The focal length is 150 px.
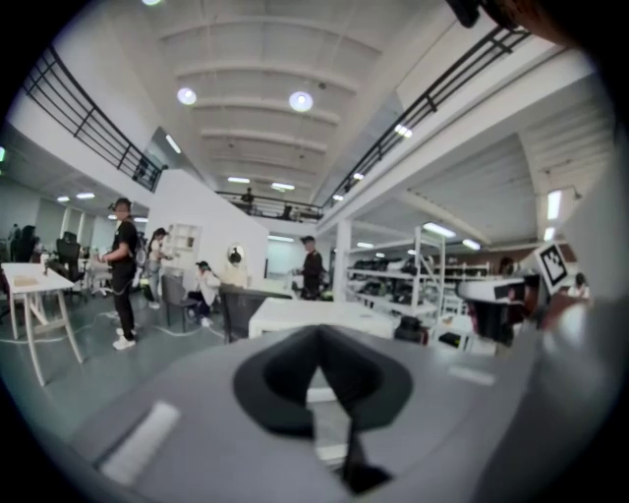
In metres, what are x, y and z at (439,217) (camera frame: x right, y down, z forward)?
(2.606, -0.740, 2.533)

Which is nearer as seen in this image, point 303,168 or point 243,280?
point 243,280

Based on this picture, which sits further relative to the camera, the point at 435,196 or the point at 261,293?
the point at 435,196

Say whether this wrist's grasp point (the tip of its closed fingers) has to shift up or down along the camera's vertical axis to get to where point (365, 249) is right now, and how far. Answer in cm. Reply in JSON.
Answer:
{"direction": "up", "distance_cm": 11.6}

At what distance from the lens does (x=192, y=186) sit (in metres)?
3.057

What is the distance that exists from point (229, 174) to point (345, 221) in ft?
18.150

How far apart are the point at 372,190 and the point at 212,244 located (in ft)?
11.997

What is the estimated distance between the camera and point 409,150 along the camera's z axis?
1410 mm

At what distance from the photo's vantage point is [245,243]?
349.5 centimetres

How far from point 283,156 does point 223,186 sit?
279.5cm

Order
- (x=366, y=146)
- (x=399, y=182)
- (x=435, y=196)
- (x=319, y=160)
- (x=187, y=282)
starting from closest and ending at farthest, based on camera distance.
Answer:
1. (x=399, y=182)
2. (x=435, y=196)
3. (x=187, y=282)
4. (x=366, y=146)
5. (x=319, y=160)

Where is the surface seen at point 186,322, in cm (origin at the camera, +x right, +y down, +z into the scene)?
(-205.8, 111.8, 177.9)

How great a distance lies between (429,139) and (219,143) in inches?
254.28

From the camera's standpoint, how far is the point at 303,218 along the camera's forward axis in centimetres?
529.5

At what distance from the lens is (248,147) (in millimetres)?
4624

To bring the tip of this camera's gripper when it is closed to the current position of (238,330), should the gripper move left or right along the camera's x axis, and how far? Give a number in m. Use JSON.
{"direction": "left", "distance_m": 0.555}

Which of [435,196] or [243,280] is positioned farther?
[243,280]

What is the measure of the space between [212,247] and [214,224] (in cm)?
56.6

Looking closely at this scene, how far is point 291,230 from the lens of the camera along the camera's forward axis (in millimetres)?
4890

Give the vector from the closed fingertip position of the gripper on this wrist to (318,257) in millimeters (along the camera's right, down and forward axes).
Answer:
(48, 35, 2387)

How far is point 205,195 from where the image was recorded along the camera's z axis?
3187 millimetres

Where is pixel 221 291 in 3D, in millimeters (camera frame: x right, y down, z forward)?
(-579, 238, 808)

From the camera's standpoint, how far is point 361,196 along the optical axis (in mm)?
2586

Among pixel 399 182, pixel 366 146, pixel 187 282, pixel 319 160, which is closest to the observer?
pixel 399 182

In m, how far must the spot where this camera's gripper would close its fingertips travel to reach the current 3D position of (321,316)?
0.336

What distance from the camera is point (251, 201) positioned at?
483.0cm

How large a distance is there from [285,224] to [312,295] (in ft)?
10.207
